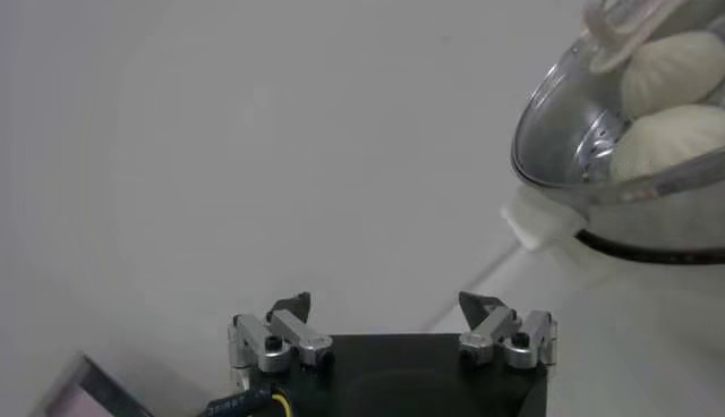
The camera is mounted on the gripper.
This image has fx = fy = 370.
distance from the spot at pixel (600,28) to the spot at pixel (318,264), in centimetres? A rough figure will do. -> 52
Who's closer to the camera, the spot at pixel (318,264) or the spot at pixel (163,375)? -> spot at pixel (318,264)
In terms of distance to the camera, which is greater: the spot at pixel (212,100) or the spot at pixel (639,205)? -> spot at pixel (212,100)
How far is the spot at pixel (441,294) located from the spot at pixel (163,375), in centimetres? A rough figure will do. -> 61
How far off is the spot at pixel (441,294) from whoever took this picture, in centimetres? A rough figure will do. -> 67
